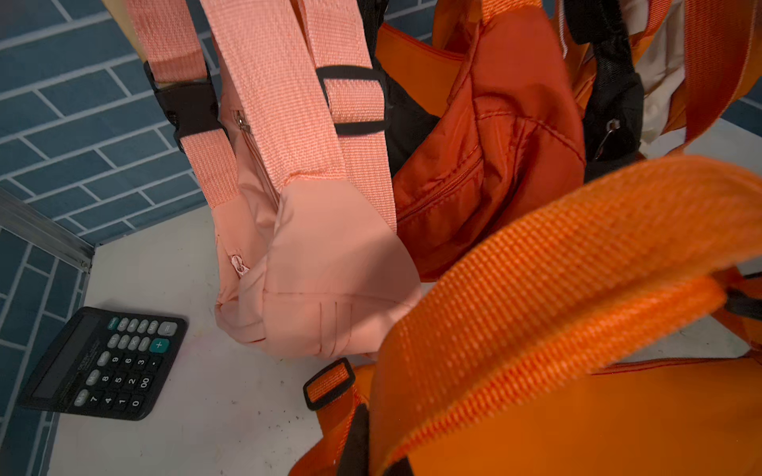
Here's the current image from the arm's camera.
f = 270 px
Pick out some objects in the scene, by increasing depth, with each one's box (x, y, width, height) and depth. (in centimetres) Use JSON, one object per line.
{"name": "orange bag", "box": [393, 0, 192, 280], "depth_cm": 17.1}
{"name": "black calculator", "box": [18, 307, 170, 113], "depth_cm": 33.7}

